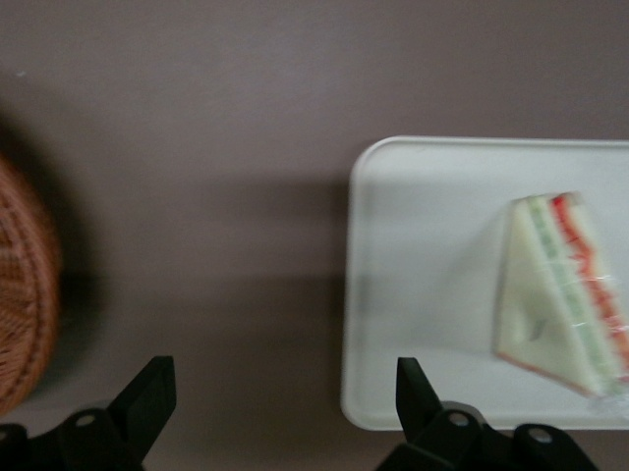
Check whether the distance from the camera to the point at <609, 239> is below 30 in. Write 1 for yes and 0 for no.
1
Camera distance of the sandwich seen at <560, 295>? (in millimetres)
Depth: 262 mm.
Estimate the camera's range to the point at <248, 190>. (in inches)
Roughly 11.8 in.
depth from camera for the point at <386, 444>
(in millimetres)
That's 374 mm.
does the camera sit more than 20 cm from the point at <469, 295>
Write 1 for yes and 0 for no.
1
